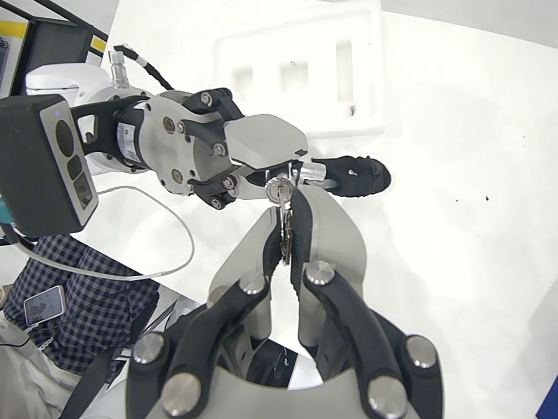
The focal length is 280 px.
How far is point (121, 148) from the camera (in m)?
0.225
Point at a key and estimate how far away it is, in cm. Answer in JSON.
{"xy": [284, 236], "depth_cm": 12.0}
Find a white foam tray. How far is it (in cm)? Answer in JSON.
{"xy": [363, 86], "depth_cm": 43.0}
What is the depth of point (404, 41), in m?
0.438
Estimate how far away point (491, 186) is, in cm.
41.1
